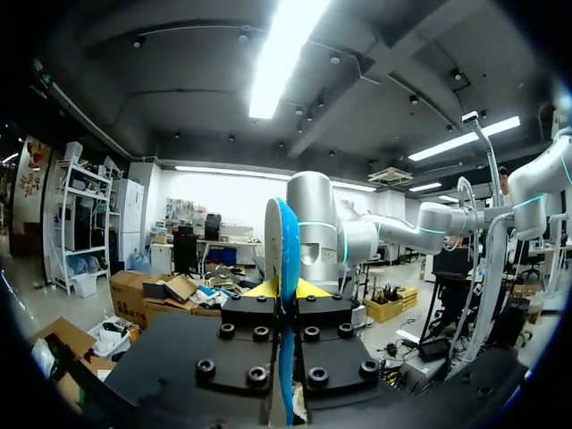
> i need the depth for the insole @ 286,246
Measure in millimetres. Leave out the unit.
99
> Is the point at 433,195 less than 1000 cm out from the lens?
yes
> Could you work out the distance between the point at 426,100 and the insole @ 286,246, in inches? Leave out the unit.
153.8
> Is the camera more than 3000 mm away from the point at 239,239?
yes
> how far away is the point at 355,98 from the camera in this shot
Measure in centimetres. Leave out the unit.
228.2
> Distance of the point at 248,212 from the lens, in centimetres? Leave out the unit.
486.8
